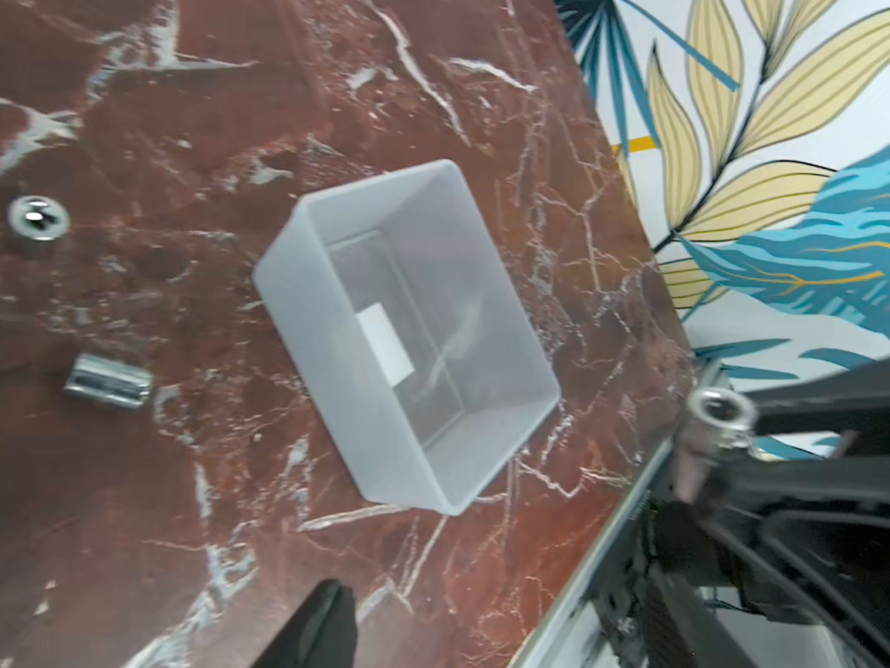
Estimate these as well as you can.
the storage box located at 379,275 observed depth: 323 mm
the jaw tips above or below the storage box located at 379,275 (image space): Below
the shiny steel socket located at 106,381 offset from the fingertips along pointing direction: 101 mm
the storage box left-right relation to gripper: Left
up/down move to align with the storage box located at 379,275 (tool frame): Down by 42 mm
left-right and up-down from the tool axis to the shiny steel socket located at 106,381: Left by 148 mm, then down by 25 mm
